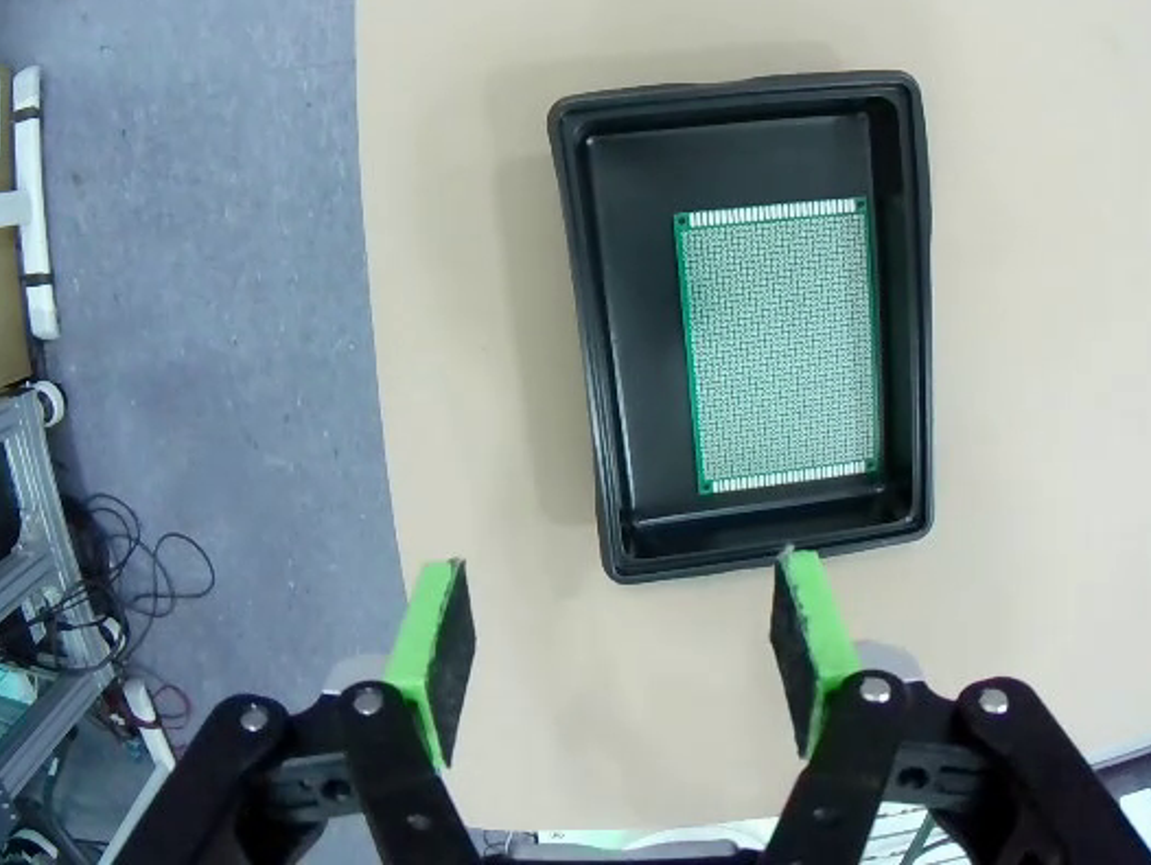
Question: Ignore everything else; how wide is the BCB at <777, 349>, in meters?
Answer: roughly 0.08 meters

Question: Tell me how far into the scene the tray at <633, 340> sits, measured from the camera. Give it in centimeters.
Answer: roughly 32 centimeters

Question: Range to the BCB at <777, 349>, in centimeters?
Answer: roughly 32 centimeters

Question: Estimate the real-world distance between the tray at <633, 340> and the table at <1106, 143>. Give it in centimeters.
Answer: roughly 23 centimeters

